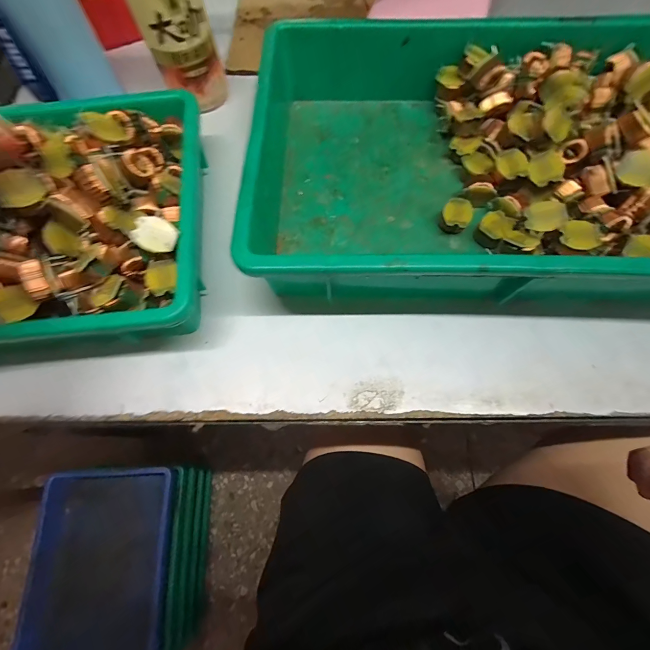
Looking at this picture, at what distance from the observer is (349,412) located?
0.877 feet

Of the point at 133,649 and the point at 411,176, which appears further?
the point at 133,649

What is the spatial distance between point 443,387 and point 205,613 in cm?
94.9

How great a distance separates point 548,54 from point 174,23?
14.64 inches

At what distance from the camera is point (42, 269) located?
23.5 centimetres

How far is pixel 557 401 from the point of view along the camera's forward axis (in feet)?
0.872

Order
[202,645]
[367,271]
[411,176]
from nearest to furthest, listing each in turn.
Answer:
[367,271]
[411,176]
[202,645]

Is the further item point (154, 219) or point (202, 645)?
point (202, 645)

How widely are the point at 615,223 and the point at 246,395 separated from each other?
0.331 meters

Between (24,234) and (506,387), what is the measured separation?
400 millimetres

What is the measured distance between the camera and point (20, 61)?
1.050 feet

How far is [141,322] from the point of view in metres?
0.239

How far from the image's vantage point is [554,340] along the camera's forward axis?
28.3cm

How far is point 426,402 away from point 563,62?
364 millimetres

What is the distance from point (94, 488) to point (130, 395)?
61.2 centimetres

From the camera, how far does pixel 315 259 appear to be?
230 millimetres

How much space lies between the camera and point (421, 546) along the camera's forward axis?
0.380 meters

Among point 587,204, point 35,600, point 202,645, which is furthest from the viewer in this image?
point 202,645

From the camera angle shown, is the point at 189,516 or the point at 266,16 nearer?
the point at 266,16

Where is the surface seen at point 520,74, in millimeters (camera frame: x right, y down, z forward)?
(185, -236, 307)

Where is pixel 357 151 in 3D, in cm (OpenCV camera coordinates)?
(3.6, -19.4, 36.3)

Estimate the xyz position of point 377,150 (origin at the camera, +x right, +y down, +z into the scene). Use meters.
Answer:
(0.059, -0.196, 0.366)

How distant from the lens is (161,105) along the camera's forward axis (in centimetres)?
31.9
